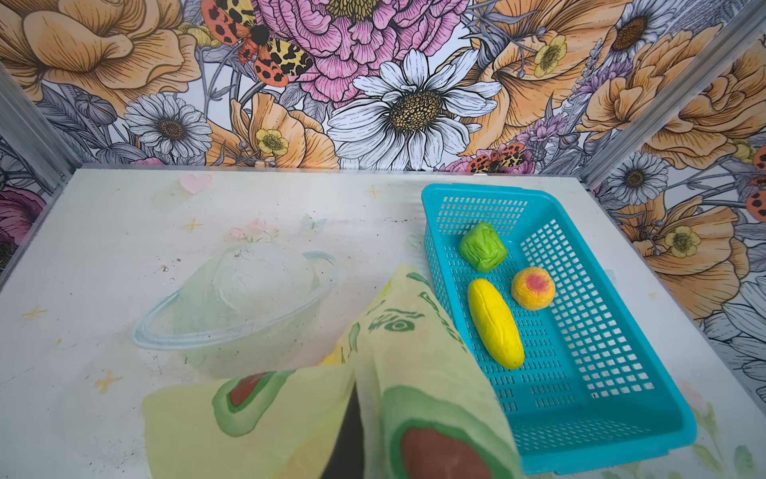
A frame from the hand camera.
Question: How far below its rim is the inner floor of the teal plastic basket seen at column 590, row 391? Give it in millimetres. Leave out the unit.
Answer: 107

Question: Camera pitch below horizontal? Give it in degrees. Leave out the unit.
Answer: 53

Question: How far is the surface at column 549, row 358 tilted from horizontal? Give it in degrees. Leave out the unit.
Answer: 0

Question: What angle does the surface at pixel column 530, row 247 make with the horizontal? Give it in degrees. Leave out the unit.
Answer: 77

